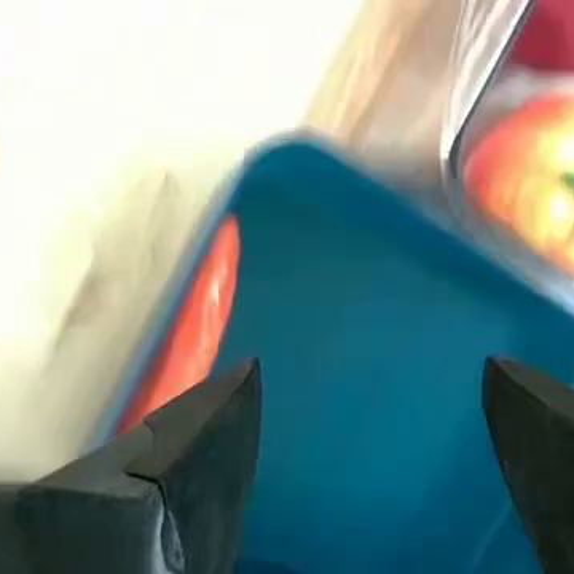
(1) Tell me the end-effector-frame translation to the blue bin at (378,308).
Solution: It's 16 millimeters right, 39 millimeters down and 140 millimeters forward in the gripper's frame.
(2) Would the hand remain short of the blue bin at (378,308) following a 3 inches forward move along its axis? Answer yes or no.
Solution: yes
